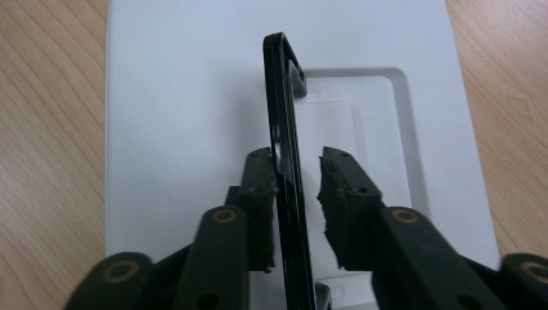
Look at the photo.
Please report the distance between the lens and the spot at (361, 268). 7.8 cm
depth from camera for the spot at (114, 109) 12.1 cm
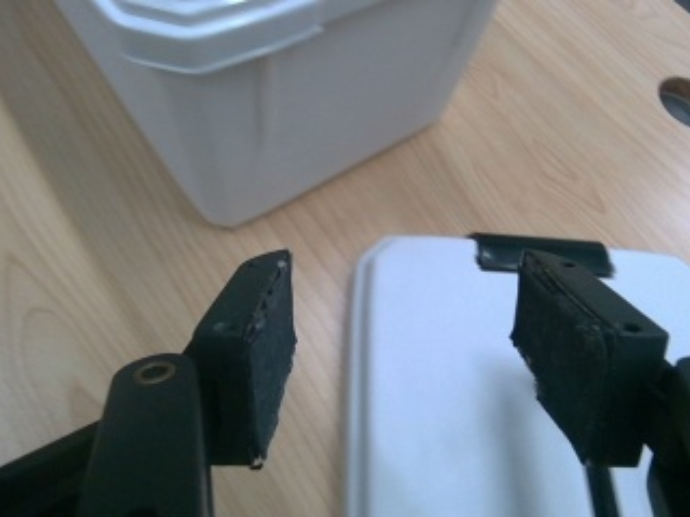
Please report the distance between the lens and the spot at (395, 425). 18.3 cm
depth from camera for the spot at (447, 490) 17.4 cm
